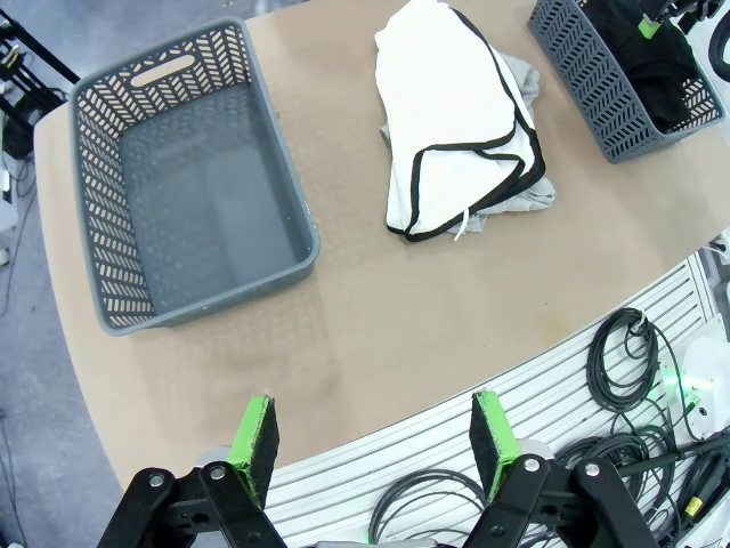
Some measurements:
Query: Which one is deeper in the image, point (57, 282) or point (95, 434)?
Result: point (95, 434)
